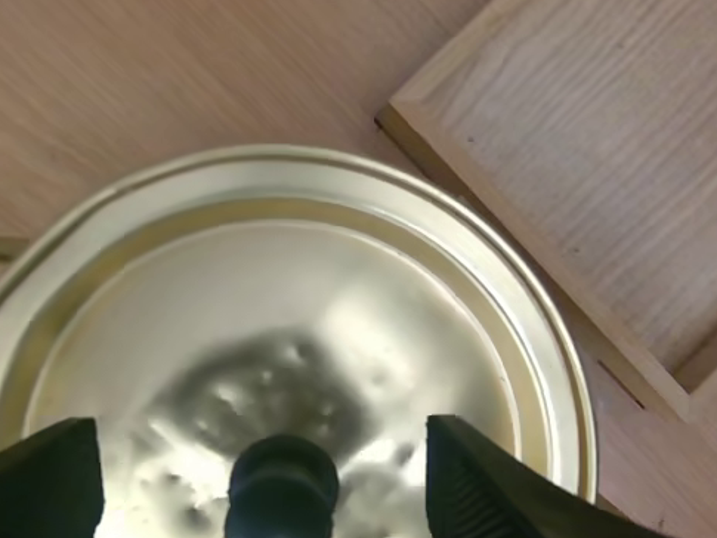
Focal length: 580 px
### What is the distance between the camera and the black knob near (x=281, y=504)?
Approx. 11.1 cm.

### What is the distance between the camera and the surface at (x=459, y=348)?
Approx. 15.4 cm.

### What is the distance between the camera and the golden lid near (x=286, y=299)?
Approx. 14.8 cm.

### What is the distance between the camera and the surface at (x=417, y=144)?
Approx. 20.8 cm.

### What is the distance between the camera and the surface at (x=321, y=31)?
Approx. 22.0 cm.

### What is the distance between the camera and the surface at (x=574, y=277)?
Approx. 21.0 cm.

